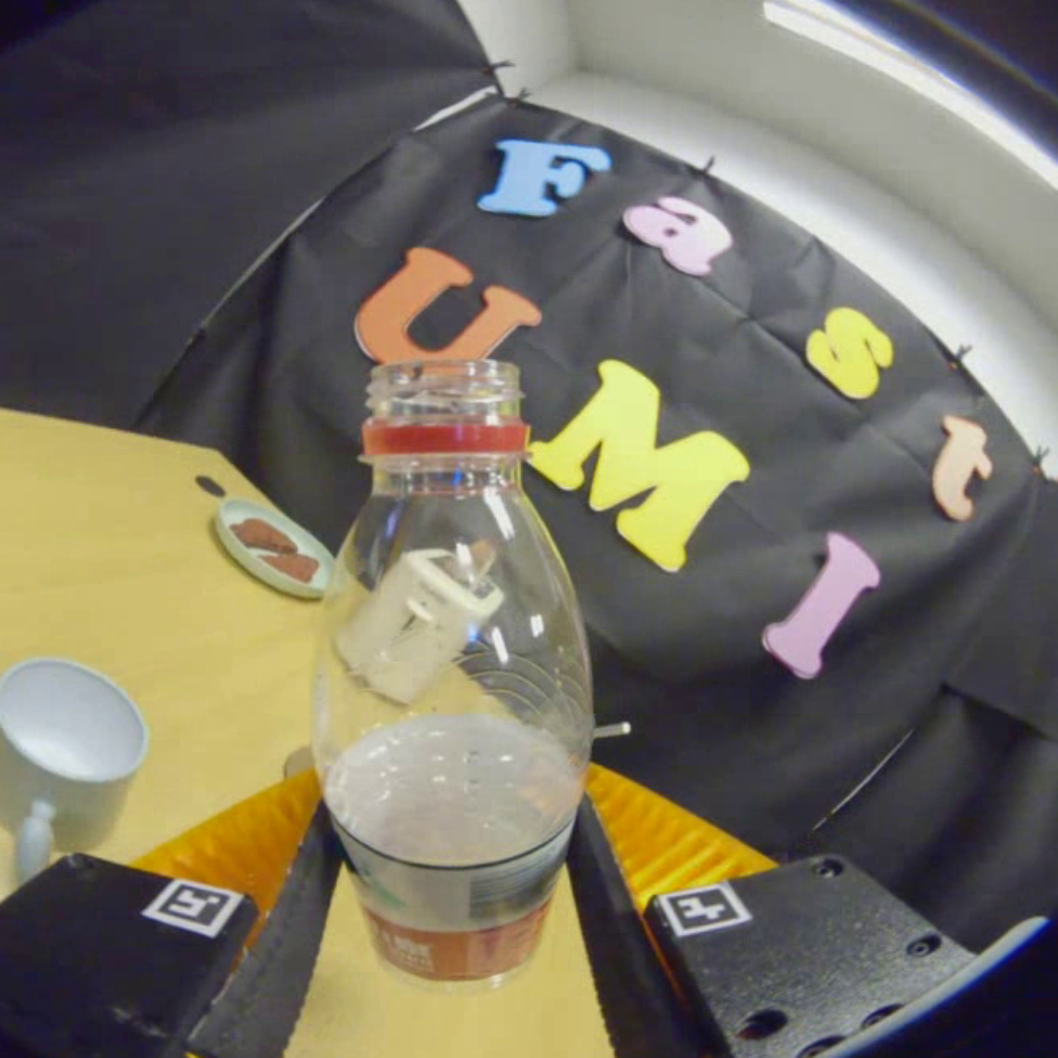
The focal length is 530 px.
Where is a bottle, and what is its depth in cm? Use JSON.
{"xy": [448, 741], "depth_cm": 9.2}
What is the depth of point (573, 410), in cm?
88.3
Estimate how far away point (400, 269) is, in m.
0.945
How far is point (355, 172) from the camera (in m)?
0.934
